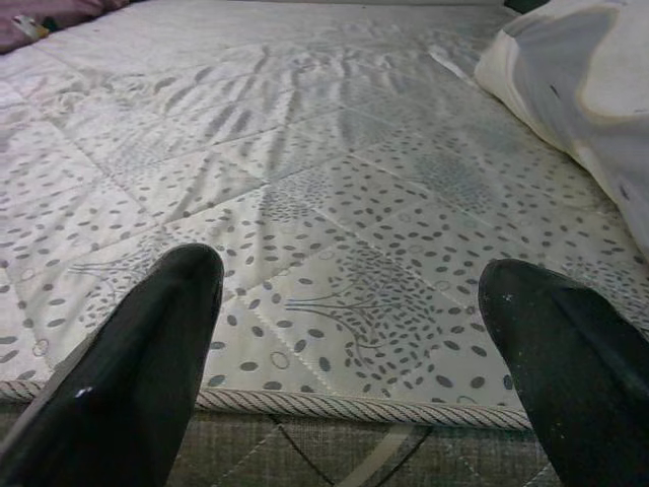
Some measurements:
**Question:** Find the real distance, not the image one, between the point at <115, 318> and the point at <502, 418>. Reply in plain English.
**Answer:** Best guess: 7.2 in.

**Question:** What distance is the point at <502, 418> from the camera at? Reply in plain English.
**Answer:** Around 7.6 in.

**Question:** Which one is more in the foreground, the point at <261, 323> or the point at <115, 318>? Reply in plain English.
**Answer:** That would be the point at <115, 318>.

**Question:** Assess if the point at <119, 183> is at a larger distance from the camera than the point at <370, 40>. Answer yes or no.
**Answer:** no

**Question:** How far is the point at <370, 40> away from the point at <119, 183>? Reply in plain English.
**Answer:** It's about 26.6 in.

**Question:** Depth reading at the point at <634, 331>? Reply in plain English.
**Answer:** It's 2.6 in away.

**Question:** What distance is there between the point at <634, 331> and the point at <261, 323>? Reply in plain English.
**Answer:** Approximately 7.6 in.

**Question:** How far does the camera sit from the point at <49, 289>? Reply in plain English.
**Answer:** The point at <49, 289> sits about 10.0 in away.

